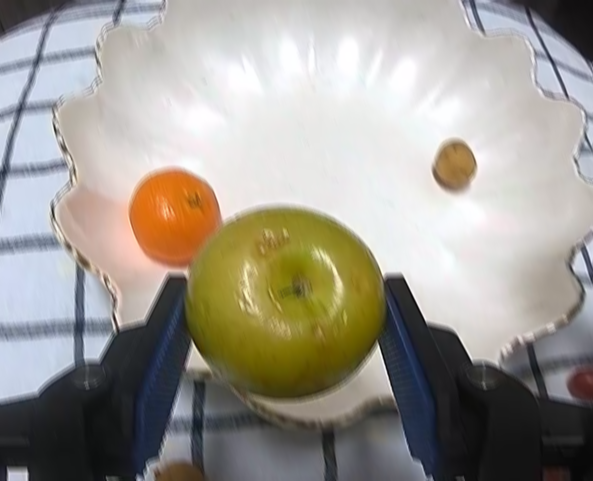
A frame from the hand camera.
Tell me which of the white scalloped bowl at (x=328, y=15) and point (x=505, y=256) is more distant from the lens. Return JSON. {"value": "white scalloped bowl at (x=328, y=15)"}
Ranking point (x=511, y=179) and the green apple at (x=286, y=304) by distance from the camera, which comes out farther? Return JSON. {"value": "point (x=511, y=179)"}
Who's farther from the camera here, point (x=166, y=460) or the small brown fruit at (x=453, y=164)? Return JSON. {"value": "small brown fruit at (x=453, y=164)"}
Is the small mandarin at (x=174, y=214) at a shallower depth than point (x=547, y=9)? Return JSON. {"value": true}
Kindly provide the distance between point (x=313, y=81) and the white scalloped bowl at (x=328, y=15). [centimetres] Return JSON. {"value_cm": 4.8}
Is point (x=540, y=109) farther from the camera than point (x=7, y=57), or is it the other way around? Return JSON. {"value": "point (x=7, y=57)"}
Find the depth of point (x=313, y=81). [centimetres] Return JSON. {"value_cm": 30.5}
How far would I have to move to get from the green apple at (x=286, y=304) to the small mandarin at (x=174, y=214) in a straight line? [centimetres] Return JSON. {"value_cm": 13.1}
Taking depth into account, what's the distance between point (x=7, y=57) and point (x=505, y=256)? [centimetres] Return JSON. {"value_cm": 38.7}
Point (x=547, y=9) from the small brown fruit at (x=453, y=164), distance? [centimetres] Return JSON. {"value_cm": 69.1}
